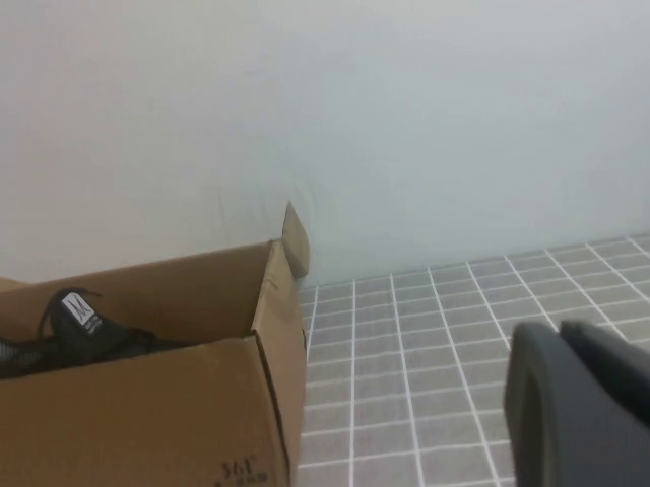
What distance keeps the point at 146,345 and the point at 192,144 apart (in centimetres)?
28.9

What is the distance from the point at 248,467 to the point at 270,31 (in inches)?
19.17

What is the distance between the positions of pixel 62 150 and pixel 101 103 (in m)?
0.079

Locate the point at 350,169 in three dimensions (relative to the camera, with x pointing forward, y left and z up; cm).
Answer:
(74.6, -4.2, 9.9)

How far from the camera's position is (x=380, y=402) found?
0.511 metres

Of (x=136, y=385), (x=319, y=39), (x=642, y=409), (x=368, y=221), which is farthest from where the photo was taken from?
(x=368, y=221)

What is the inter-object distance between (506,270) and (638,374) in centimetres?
65.5

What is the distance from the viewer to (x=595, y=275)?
667mm

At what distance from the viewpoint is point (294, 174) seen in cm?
75.1

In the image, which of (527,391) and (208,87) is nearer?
(527,391)

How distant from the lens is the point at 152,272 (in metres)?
0.588

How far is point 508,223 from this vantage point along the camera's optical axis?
29.90 inches

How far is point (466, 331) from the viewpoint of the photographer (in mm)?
600

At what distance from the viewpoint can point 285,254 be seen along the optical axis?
1.936 ft

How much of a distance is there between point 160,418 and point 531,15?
0.570 meters

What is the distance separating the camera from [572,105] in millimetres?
706

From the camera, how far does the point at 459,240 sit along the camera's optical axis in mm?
770

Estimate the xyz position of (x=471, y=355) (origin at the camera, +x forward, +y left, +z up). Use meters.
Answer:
(0.556, -0.141, -0.095)

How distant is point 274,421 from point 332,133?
41.9cm

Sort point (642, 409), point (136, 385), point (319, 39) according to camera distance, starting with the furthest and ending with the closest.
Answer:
point (319, 39)
point (136, 385)
point (642, 409)

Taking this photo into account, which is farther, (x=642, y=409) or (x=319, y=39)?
(x=319, y=39)

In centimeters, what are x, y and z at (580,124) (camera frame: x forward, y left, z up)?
(71.3, -30.6, 14.6)
